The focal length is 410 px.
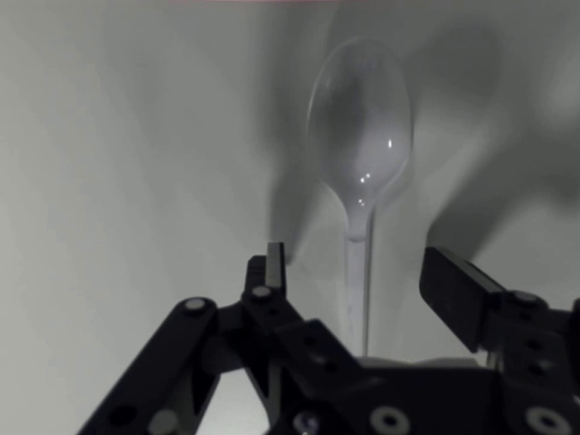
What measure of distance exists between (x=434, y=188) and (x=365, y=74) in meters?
0.049

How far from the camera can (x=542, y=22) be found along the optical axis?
140 millimetres

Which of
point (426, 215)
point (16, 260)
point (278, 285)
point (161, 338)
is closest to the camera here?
point (161, 338)

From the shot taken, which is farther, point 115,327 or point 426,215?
point 115,327

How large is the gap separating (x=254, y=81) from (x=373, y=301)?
0.324 ft

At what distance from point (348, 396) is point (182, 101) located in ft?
0.410

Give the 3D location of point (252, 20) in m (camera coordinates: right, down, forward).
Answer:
(-0.014, -0.071, 0.149)

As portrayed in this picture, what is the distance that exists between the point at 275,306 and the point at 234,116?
0.078 meters

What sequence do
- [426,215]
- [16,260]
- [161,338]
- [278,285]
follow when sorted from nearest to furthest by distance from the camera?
1. [161,338]
2. [278,285]
3. [426,215]
4. [16,260]

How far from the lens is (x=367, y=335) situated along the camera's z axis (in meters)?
0.174

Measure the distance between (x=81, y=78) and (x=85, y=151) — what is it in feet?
0.094

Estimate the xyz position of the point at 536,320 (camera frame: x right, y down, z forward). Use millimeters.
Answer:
(67, 28, 116)

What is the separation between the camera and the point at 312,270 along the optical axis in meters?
0.169

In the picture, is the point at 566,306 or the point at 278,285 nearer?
the point at 278,285

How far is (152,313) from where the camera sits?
18.2 cm

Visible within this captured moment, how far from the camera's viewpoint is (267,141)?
159mm

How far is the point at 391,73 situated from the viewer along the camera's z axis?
148mm

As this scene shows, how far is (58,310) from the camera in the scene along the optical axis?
18.7cm

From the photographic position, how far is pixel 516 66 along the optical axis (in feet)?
0.473

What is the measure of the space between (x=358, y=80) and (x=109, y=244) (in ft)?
0.402

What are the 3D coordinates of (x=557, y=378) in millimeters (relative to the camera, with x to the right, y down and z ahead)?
(53, 32, 85)

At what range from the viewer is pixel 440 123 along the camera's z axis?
151mm

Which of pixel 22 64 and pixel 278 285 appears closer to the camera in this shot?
pixel 278 285
